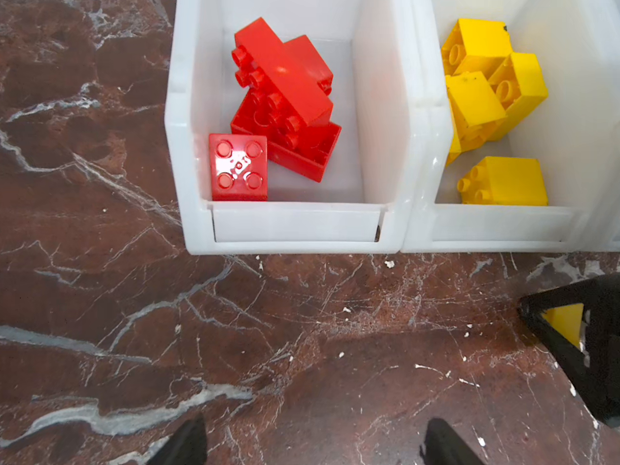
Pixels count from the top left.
**In this photo, which edge of the yellow brick at pixel <506, 180> faces toward the red plastic studded brick at pixel <236, 151>: right or left?**
left

**Would cropping away the right half of this picture keep the yellow brick at pixel <506, 180> in view?**
no

